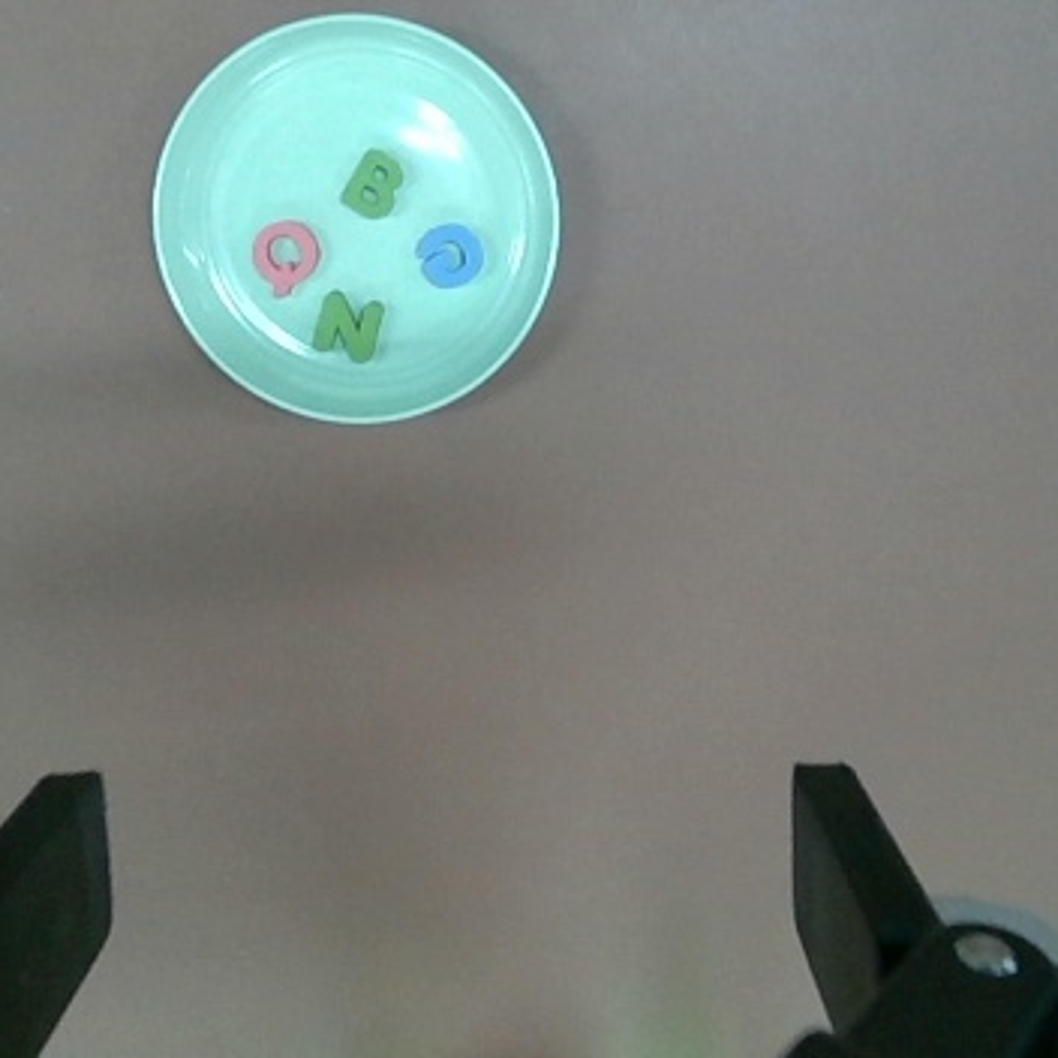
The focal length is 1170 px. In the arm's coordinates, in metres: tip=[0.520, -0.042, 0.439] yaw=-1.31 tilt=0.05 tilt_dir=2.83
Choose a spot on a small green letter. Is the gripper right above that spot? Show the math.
Small green letter: at (344, 329)
Spot straight below the gripper: (522, 342)
Offset right in the picture ~ -0.090 m
Offset up in the picture ~ 0.008 m
Picture right, in the arm's axes = (cos(yaw), sin(yaw)) = (cos(-1.31), sin(-1.31)) = (0.258, -0.966)
Picture up, in the arm's axes = (-sin(yaw), cos(yaw)) = (0.966, 0.258)
Move = offset right * picture right + offset up * picture up = -0.090 * (0.258, -0.966) + 0.008 * (0.966, 0.258) = (-0.015, 0.089) m
Target = tip + move = (0.520, -0.042) + (-0.015, 0.089) = (0.505, 0.047) m
Length of the move = sqrt((-0.015)**2 + 0.089**2) = 0.090 m
Lined up (within 0.02 m)? 0.090 >= 0.02, so no
